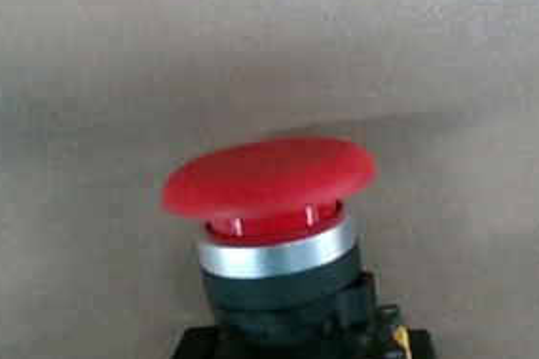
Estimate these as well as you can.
Query: What is the maximum extent of the red-capped button @ 260,190 (centimeters)?
Result: About 3.9 cm.
Query: Estimate the camera's range to the red-capped button @ 260,190. I need it in centimeters.
Result: About 12.8 cm.
